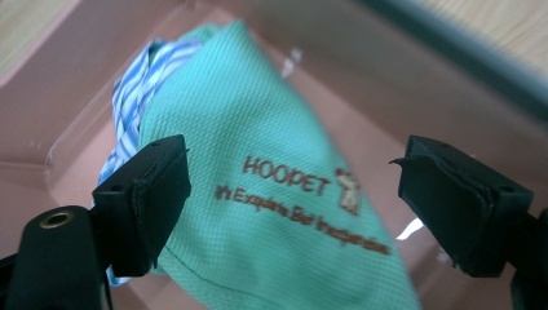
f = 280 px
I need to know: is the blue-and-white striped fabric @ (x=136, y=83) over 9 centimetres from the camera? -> yes
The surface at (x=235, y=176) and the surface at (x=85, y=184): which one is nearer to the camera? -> the surface at (x=235, y=176)
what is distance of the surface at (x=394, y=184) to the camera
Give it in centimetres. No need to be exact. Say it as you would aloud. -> sixteen centimetres
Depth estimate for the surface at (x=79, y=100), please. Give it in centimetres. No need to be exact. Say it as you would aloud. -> nineteen centimetres
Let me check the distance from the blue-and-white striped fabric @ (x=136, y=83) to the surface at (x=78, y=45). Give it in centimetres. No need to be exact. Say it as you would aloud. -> four centimetres
